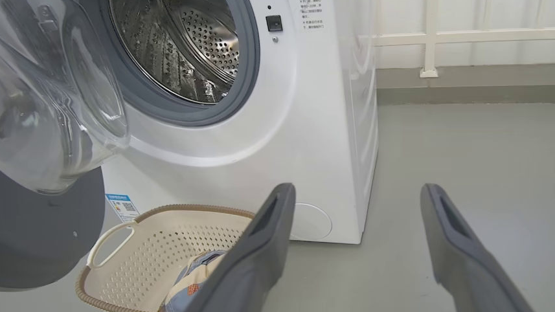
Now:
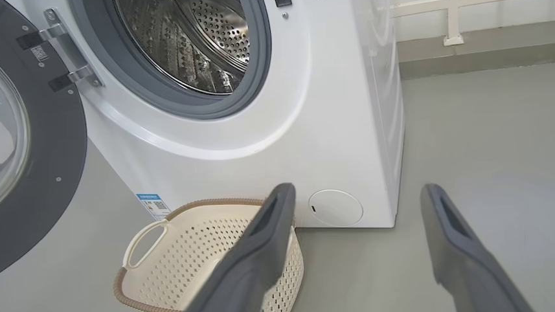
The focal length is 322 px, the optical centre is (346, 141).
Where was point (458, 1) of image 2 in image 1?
[435, 38]
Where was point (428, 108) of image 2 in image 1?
[400, 134]
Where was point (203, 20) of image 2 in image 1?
[191, 29]
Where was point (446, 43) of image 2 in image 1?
[422, 75]
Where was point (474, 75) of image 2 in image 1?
[445, 107]
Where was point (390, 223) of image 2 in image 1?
[357, 240]
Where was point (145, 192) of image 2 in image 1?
[115, 192]
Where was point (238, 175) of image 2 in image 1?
[212, 183]
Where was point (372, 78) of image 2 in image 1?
[349, 103]
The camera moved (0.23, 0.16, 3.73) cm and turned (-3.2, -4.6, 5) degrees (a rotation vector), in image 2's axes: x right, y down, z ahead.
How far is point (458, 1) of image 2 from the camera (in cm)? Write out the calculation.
In image 1: (435, 38)
Lens distortion: small
With the camera's turn undone = (435, 38) rotated by (3.2, 4.6, -5) degrees = (455, 6)
Disparity in y = 6 - 1 = 5 px, too small to triangulate
Depth: about 109.7 cm
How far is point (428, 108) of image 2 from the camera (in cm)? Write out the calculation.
In image 1: (400, 134)
Lens distortion: small
With the camera's turn undone = (400, 134) rotated by (3.2, 4.6, -5) degrees = (426, 110)
Disparity in x = 426 - 428 = -2 px, too small to triangulate
Depth: about 98.4 cm
